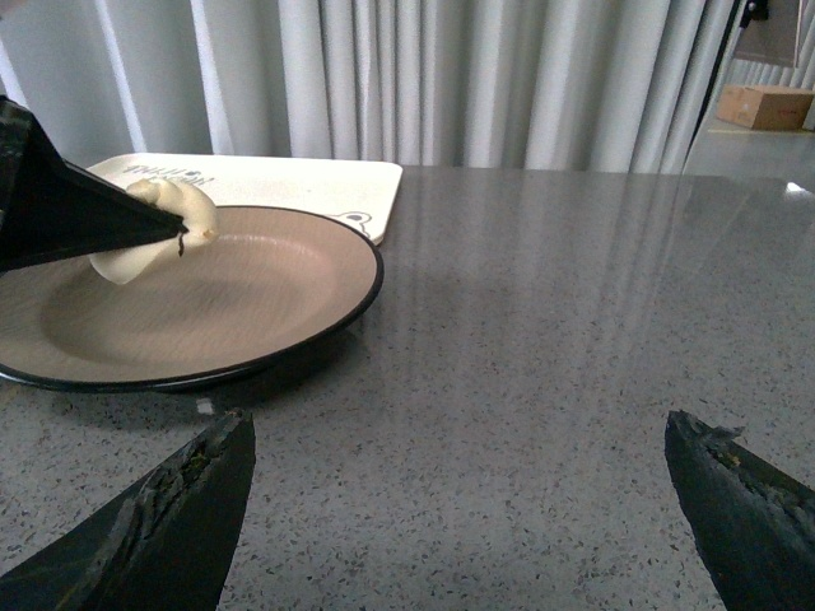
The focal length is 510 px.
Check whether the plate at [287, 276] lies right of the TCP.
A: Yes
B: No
B

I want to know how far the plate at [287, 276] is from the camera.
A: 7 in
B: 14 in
B

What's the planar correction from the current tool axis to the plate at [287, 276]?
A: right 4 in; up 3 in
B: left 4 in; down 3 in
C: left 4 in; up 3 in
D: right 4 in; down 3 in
B

